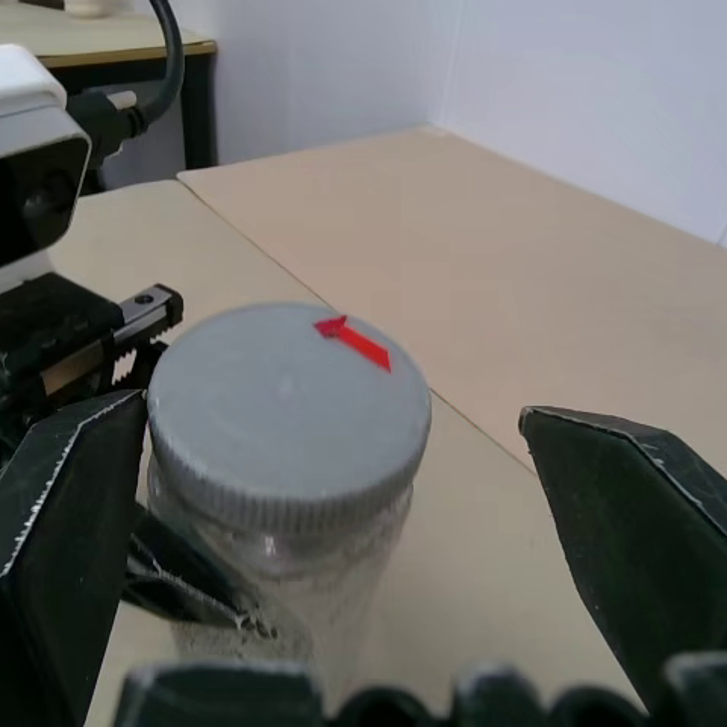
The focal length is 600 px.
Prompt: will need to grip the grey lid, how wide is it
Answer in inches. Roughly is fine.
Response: 2

